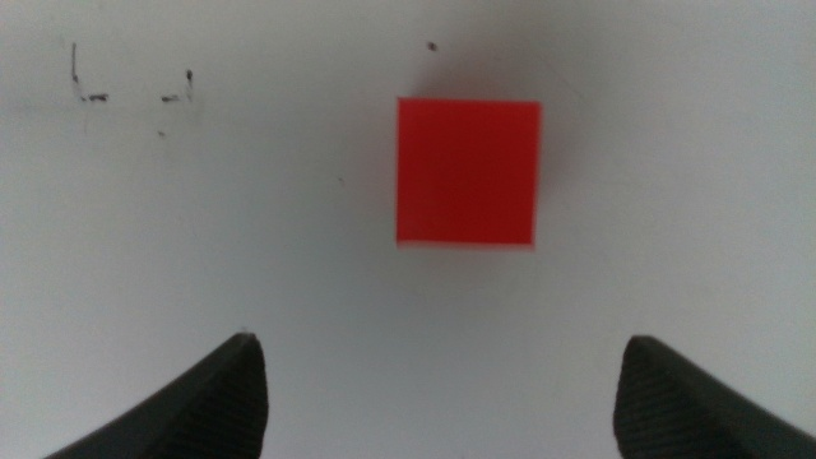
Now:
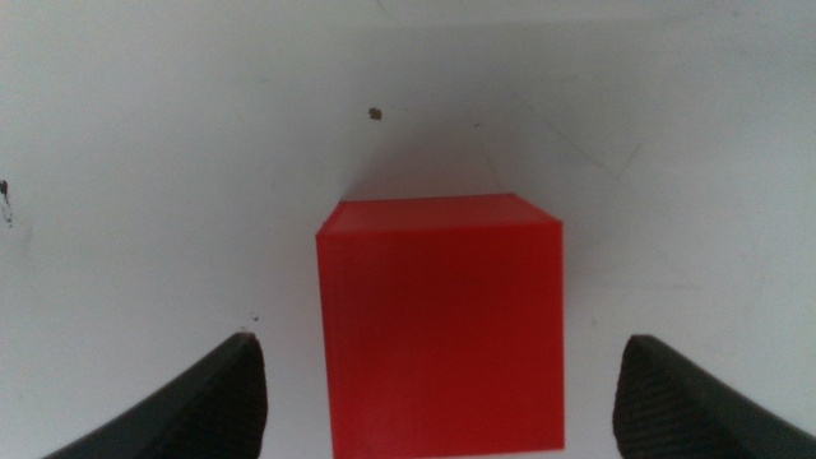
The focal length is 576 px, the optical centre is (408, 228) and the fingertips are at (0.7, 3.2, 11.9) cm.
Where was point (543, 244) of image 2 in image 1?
[531, 122]
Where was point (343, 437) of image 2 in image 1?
[405, 223]
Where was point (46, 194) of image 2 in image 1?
[215, 81]
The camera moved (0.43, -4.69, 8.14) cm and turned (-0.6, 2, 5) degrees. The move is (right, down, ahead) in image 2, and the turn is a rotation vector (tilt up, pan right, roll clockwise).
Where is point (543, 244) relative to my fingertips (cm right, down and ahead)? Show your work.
Match in image 1: (531, 122)
Lens distortion: small
Corrected for the turn = (531, 122) rotated by (0.6, -2, -5) degrees = (500, 107)
Disparity in y = 107 − 244 = -137 px
Pixels from centre = 107 − 228 = -121 px
Depth = (focal length × move down − pixels from centre × move ahead) ÷ disparity = (576 × (-4.69) − (-121) × 8.14) ÷ (-137) = (-2701.44 − (-984.94)) ÷ (-137) = -1716.5 ÷ (-137) = 12.5 cm
Right of the camera = (x − centre x) × depth ÷ focal length = (543 − 408) × 12.5 ÷ 576 = 2.9 cm
Down from the camera = (y − centre y) × depth ÷ focal length = (244 − 228) × 12.5 ÷ 576 = 0.3 cm
From the fingertips = (right, down, depth) − fingertips = (2.9, 0.3, 12.5) − (0.7, 3.2, 11.9) = (2.2, -2.9, 0.6) cm
Between the fingers? no
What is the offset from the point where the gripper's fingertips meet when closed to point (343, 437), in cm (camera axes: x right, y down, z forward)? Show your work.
Match in image 1: (405, 223)
Lens distortion: small
Corrected for the turn = (405, 223) rotated by (0.6, -2, -5) degrees = (384, 218)
Disparity in y = 218 − 437 = -219 px
Pixels from centre = 218 − 228 = -10 px
Depth = (focal length × move down − pixels from centre × move ahead) ÷ disparity = (576 × (-4.69) − (-10) × 8.14) ÷ (-219) = (-2701.44 − (-81.4)) ÷ (-219) = -2620.04 ÷ (-219) = 12.0 cm
Right of the camera = (x − centre x) × depth ÷ focal length = (343 − 408) × 12.0 ÷ 576 = -1.4 cm
Down from the camera = (y − centre y) × depth ÷ focal length = (437 − 228) × 12.0 ÷ 576 = 4.4 cm
From the fingertips = (right, down, depth) − fingertips = (-1.4, 4.4, 12.0) − (0.7, 3.2, 11.9) = (-2.1, 1.2, 0.1) cm
Between the fingers? maybe
